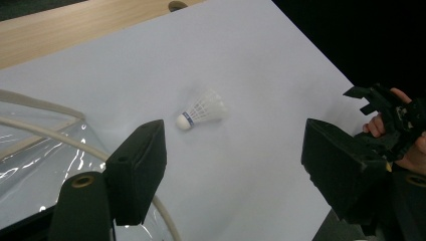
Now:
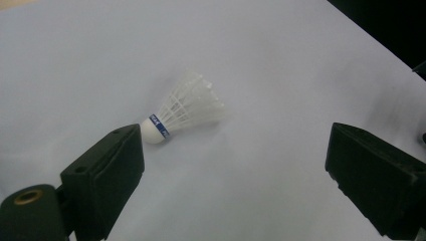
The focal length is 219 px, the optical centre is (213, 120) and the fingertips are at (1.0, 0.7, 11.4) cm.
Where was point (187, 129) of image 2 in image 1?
[202, 122]
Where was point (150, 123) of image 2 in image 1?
[183, 117]
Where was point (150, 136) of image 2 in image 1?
[183, 124]
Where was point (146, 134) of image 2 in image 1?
[180, 123]
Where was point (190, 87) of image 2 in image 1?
[208, 98]
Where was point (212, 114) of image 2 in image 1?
[219, 114]
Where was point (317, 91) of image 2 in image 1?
[289, 102]
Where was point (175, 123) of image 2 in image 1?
[198, 118]
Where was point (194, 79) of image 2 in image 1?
[211, 93]
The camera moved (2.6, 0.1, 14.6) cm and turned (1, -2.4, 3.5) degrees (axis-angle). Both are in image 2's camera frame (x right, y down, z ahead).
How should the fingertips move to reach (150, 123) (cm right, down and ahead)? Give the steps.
In image 1: (183, 117)
Lens distortion: small
Corrected for the turn = (183, 117) rotated by (-1, 2.4, -3.5) degrees = (192, 122)
Disparity in x = 192 − 150 = 42 px
Pixels from centre = 192 − 213 = -21 px
Depth = (focal length × move right − pixels from centre × move ahead) / disparity = (219 × 2.6 − (-21) × 14.6) / 42 = (569.4 − (-306.6)) / 42 = 876 / 42 = 20.9 cm
Right of the camera = (x − centre x) × depth / focal length = (150 − 213) × 20.9 / 219 = -6.0 cm
Down from the camera = (y − centre y) × depth / focal length = (123 − 120) × 20.9 / 219 = 0.3 cm
Offset = (right, down, depth) − fingertips = (-6.0, 0.3, 20.9) − (1.0, 0.7, 11.4) = (-7.0, -0.4, 9.5) cm
Would closing now pinch that exact spot? no
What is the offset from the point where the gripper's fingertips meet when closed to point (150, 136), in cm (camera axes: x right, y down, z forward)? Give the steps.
In image 1: (183, 124)
Lens distortion: small
Corrected for the turn = (183, 124) rotated by (-1, 2.4, -3.5) degrees = (193, 129)
Disparity in x = 193 − 150 = 43 px
Pixels from centre = 193 − 213 = -20 px
Depth = (focal length × move right − pixels from centre × move ahead) / disparity = (219 × 2.6 − (-20) × 14.6) / 43 = (569.4 − (-292)) / 43 = 861.4 / 43 = 20.0 cm
Right of the camera = (x − centre x) × depth / focal length = (150 − 213) × 20.0 / 219 = -5.8 cm
Down from the camera = (y − centre y) × depth / focal length = (136 − 120) × 20.0 / 219 = 1.5 cm
Offset = (right, down, depth) − fingertips = (-5.8, 1.5, 20.0) − (1.0, 0.7, 11.4) = (-6.8, 0.8, 8.6) cm
Would closing now pinch that exact spot? no
